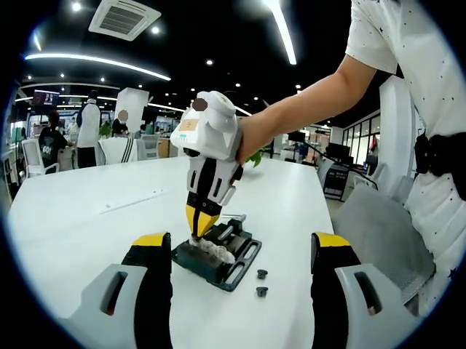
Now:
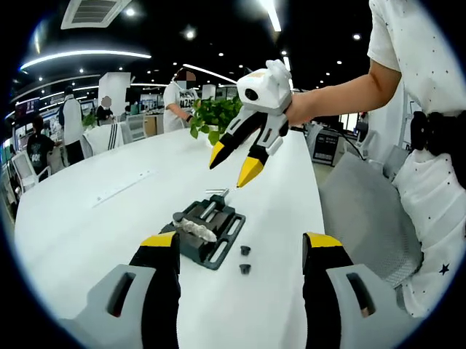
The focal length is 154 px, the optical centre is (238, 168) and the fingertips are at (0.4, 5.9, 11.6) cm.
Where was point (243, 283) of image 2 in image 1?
[259, 306]
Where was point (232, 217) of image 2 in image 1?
[249, 242]
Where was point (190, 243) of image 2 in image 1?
[207, 263]
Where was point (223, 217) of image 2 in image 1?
[240, 241]
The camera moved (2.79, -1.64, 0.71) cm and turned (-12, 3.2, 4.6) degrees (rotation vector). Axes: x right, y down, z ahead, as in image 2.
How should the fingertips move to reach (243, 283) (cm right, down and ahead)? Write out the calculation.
Same point in image 1: (259, 306)
Lens distortion: too large to triangulate
Depth by eye ≈ 18.9 cm
Right of the camera ≈ 0.8 cm
Down from the camera ≈ 17.8 cm
From the fingertips = (right, down, depth) - fingertips = (0.8, 17.8, 18.9) - (0.4, 5.9, 11.6) = (0.4, 11.9, 7.3) cm
Between the fingers? no
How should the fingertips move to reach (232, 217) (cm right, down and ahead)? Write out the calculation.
Same point in image 1: (249, 242)
Lens distortion: too large to triangulate
Depth by eye ≈ 32.7 cm
Right of the camera ≈ -1.3 cm
Down from the camera ≈ 10.6 cm
From the fingertips = (right, down, depth) - fingertips = (-1.3, 10.6, 32.7) - (0.4, 5.9, 11.6) = (-1.7, 4.7, 21.1) cm
Between the fingers? no
